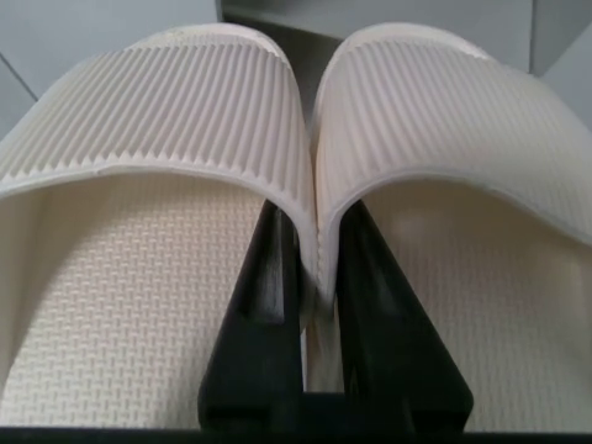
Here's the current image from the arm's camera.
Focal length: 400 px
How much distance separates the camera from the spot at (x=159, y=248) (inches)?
5.3 inches.

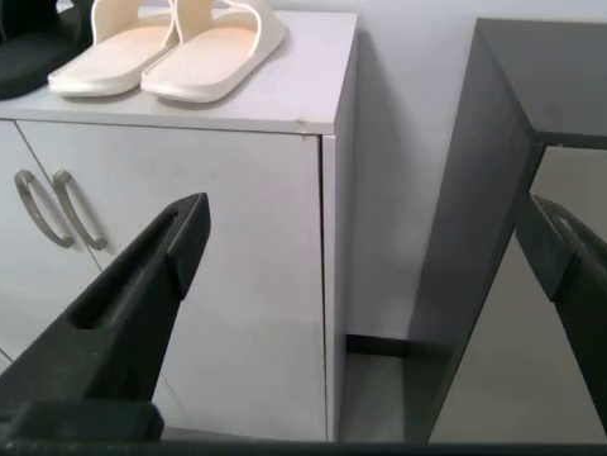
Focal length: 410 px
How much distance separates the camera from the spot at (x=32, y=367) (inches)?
2.7 inches.

